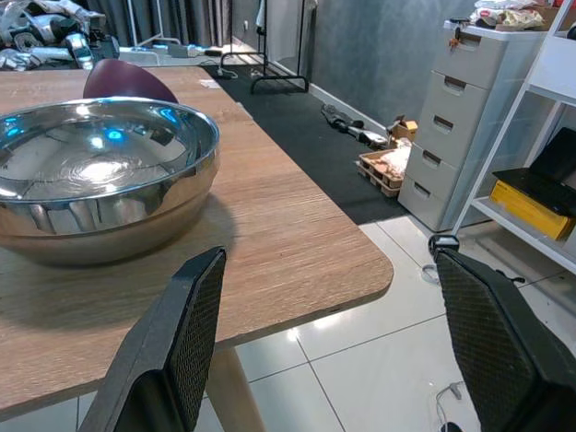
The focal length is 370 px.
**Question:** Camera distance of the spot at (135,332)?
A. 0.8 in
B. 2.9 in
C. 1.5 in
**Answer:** B

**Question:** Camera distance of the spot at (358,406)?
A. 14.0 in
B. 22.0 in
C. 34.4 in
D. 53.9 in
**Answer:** C

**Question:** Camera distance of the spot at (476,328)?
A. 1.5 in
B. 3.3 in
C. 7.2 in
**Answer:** B

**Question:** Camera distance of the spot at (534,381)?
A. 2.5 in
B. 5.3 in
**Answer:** A

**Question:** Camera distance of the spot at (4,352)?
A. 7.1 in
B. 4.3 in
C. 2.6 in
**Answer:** A

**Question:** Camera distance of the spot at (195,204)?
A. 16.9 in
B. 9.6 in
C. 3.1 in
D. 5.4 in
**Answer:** B

